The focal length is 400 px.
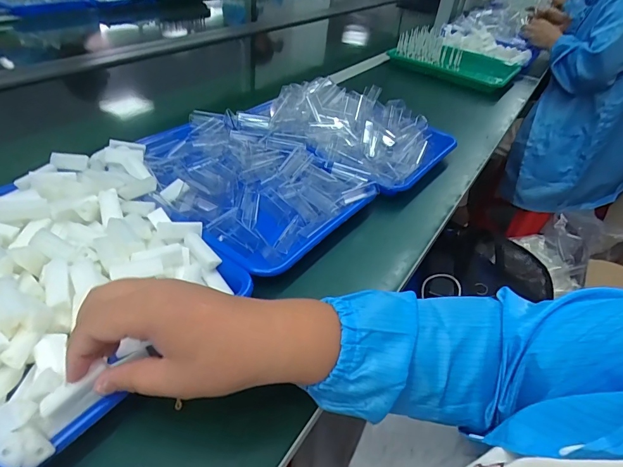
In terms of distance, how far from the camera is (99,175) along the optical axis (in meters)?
0.463

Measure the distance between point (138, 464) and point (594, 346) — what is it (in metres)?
0.340

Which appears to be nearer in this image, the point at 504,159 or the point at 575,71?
the point at 575,71

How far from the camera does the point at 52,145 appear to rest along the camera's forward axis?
1689 millimetres

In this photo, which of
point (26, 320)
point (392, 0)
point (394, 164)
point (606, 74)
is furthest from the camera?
point (392, 0)

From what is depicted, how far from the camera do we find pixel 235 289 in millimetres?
397

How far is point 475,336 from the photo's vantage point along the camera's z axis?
0.332 metres

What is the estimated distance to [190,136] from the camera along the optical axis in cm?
60.4

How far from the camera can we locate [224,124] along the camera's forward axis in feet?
2.089

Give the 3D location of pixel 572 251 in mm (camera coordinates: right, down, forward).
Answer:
(808, 56, 1228)

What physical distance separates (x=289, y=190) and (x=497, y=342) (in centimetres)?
31.8

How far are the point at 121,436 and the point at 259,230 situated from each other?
25.5 cm

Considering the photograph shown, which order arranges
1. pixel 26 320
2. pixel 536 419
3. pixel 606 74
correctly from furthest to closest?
pixel 606 74
pixel 26 320
pixel 536 419

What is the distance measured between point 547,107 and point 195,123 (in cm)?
110.6

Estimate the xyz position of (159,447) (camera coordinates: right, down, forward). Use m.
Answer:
(-0.118, 0.167, 0.309)

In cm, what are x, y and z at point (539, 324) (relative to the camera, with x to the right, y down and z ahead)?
(18.4, 7.4, 32.0)

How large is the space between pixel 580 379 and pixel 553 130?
3.911 feet

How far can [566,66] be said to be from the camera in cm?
110.4

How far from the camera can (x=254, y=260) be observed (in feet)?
1.404

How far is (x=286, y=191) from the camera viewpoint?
0.543m

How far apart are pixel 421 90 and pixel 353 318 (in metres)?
0.883

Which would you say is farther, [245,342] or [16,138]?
[16,138]
